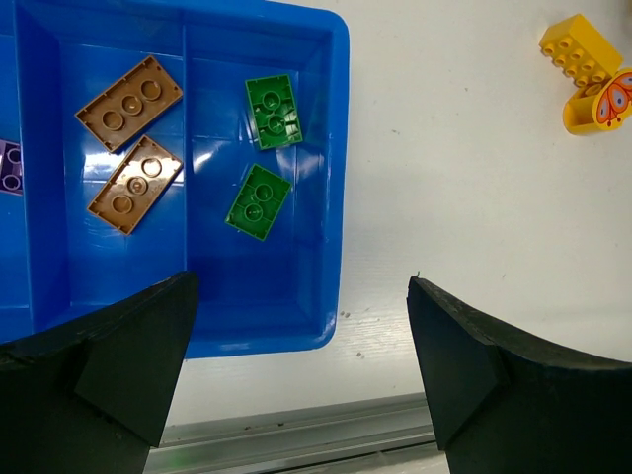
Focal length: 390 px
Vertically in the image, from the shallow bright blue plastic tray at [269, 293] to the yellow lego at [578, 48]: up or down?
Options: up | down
up
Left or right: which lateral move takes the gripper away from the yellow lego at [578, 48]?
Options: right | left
left
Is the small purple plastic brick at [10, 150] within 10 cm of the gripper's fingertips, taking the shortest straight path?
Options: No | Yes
No
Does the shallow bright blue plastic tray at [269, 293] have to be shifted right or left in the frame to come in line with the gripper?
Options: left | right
right
